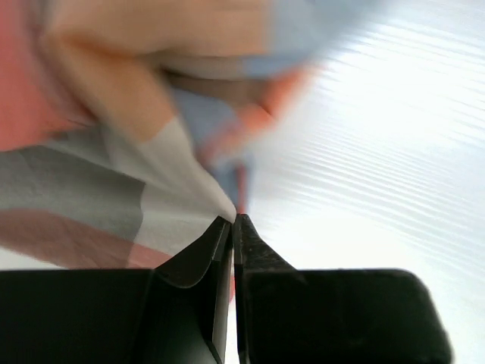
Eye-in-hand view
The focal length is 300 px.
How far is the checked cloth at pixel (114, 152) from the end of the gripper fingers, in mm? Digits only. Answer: 70
